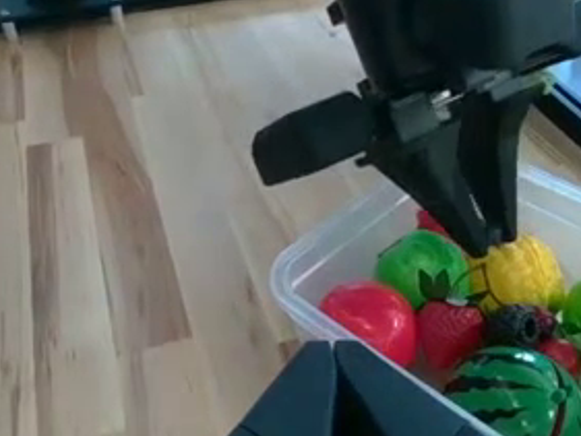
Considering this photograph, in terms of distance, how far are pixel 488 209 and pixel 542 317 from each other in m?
0.068

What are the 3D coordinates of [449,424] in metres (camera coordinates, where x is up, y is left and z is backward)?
(-0.023, -0.018, -0.074)

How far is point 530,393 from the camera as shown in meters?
0.288

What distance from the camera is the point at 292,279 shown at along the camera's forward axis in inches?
14.26

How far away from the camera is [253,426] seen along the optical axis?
0.241 feet

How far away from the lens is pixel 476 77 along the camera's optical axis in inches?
12.61

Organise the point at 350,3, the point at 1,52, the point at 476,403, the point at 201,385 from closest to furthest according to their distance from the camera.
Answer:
the point at 476,403 < the point at 350,3 < the point at 201,385 < the point at 1,52

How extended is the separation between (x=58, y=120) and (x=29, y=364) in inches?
10.03

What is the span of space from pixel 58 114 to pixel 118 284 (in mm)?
217

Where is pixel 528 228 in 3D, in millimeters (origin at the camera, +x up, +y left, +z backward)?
(-7, -149, -427)

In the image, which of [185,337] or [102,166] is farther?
[102,166]

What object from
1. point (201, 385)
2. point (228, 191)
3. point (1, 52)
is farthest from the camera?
point (1, 52)

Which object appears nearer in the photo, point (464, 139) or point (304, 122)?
point (304, 122)

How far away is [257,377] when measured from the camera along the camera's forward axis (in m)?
0.358

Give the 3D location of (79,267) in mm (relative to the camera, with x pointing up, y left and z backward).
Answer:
(-32, 134, -423)

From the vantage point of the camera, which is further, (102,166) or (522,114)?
(102,166)

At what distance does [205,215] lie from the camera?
0.461 metres

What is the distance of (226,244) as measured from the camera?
438mm

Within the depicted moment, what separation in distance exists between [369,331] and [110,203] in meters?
0.226

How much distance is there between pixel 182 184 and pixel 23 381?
7.31 inches

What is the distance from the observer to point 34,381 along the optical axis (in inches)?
13.98

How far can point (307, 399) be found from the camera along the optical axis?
0.081 m

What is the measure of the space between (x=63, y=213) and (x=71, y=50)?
0.820 feet
